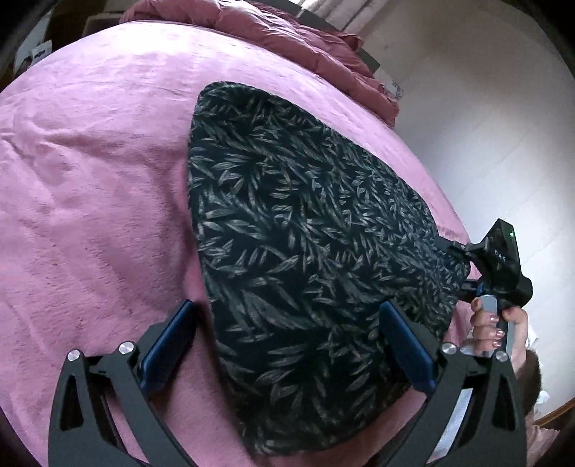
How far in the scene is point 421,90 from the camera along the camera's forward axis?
178.8 cm

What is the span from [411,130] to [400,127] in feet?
0.51

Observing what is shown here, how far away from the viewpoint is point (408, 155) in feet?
3.21

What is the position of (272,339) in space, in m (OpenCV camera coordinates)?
(-0.007, 0.048, 0.101)

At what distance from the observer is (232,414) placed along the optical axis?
0.278 feet

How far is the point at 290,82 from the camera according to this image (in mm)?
526

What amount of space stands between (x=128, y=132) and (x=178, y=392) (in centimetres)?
20.7

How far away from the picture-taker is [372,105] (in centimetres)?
121.5

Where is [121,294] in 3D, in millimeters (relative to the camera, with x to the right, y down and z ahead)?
(-91, 29, 94)

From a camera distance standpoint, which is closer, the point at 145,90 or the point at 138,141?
the point at 138,141

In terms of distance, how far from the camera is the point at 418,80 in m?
1.79

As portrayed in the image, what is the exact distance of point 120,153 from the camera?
133 mm

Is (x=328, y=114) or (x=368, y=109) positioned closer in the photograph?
(x=328, y=114)

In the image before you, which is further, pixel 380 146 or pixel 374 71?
pixel 374 71

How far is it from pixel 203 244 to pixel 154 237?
0.04 metres

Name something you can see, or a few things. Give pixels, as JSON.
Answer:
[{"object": "pants", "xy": [305, 230]}, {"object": "bed", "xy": [90, 179]}]

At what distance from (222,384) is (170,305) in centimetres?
5.2

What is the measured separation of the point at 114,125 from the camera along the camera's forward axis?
14.1 cm
